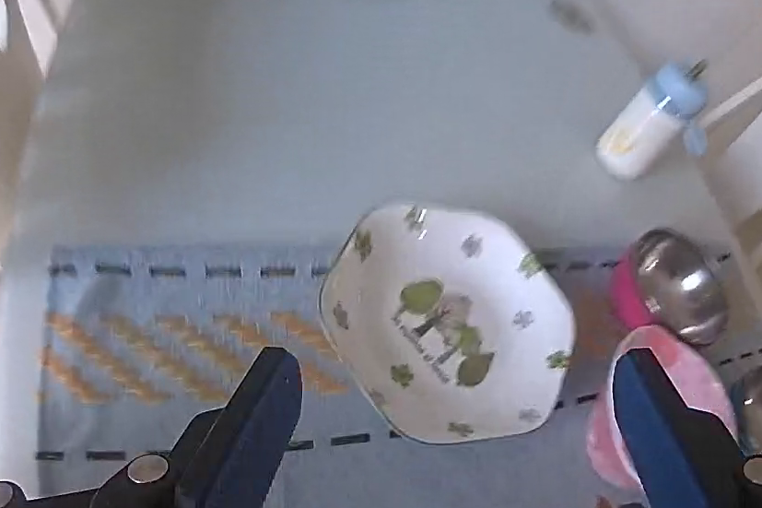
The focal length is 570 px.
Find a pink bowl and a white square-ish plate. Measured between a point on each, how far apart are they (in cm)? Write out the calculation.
Pink bowl: pixel (697, 383), depth ≈ 43.2 cm
White square-ish plate: pixel (441, 312), depth ≈ 43.1 cm
Difference across the image ≈ 22.6 cm
Depth difference = 43.2 − 43.1 = 0.1 cm
Distance = √(difference across the image² + depth difference²) = √(22.6² + 0.1²) = 22.6 cm
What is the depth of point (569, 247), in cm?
53.9
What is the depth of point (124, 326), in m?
0.32
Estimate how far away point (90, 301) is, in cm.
31.7
